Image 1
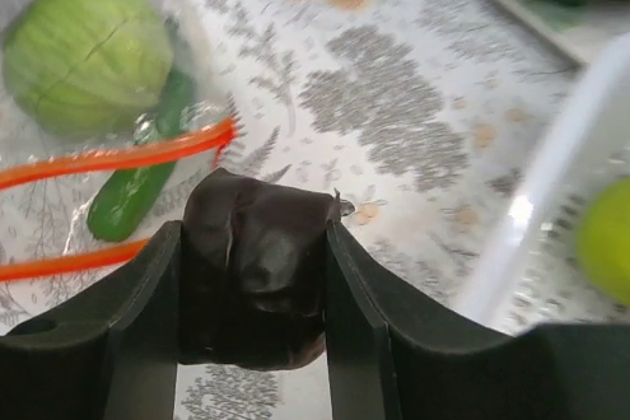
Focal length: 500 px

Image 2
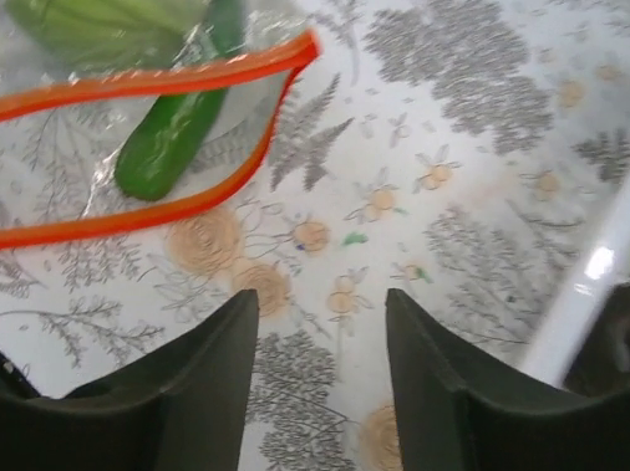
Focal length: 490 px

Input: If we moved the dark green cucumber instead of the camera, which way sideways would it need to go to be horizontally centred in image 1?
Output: right
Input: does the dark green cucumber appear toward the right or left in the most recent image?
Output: left
